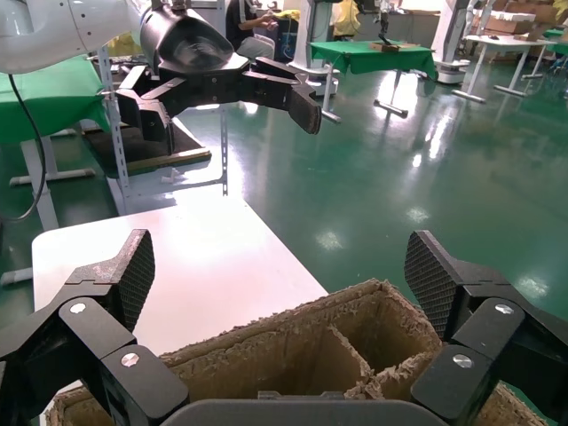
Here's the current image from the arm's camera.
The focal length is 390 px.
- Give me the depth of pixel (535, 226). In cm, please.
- 261 cm
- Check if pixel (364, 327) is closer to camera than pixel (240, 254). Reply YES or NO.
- YES
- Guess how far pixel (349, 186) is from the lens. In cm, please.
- 289 cm
